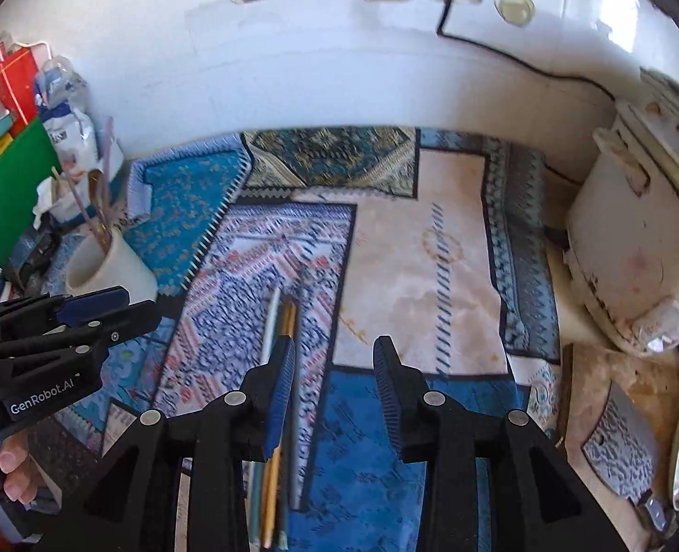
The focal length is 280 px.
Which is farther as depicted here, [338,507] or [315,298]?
[315,298]

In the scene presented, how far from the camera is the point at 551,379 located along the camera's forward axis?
208 millimetres

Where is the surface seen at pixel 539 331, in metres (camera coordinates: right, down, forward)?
(0.212, 0.059, 0.243)

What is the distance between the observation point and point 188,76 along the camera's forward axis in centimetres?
28.5

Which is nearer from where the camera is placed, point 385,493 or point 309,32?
point 385,493

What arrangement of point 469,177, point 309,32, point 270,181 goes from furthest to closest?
1. point 270,181
2. point 469,177
3. point 309,32

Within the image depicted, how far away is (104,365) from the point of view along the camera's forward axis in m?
0.246

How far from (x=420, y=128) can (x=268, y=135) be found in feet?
0.671

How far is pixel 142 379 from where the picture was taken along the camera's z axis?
240 mm

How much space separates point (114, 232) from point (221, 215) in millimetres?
152

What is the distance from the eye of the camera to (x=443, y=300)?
0.269 metres

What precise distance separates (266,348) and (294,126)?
11.45 inches

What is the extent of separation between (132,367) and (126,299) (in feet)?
0.489

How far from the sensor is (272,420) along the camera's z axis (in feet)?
0.241

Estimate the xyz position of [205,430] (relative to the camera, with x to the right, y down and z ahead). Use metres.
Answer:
(-0.036, 0.042, 0.062)

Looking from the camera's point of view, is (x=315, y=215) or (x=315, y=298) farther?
(x=315, y=215)

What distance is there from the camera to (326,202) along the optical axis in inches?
13.78

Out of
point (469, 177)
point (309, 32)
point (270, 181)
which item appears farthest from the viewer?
point (270, 181)

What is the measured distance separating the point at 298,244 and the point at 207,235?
0.126 meters

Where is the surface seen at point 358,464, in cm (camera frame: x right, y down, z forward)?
(1.7, 15.6, 19.8)

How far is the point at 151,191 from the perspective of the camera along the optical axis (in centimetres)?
39.5

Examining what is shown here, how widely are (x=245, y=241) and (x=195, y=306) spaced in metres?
0.098

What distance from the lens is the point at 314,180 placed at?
0.374 metres
